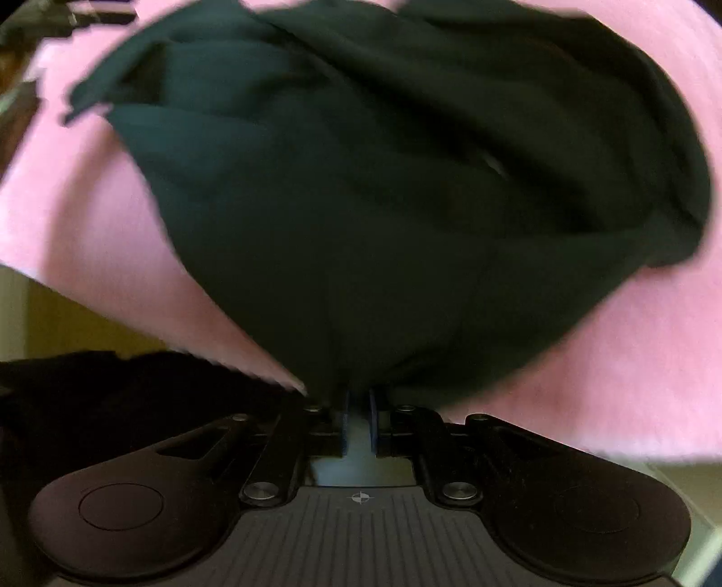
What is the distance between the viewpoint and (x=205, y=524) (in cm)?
4.6

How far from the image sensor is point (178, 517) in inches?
1.82
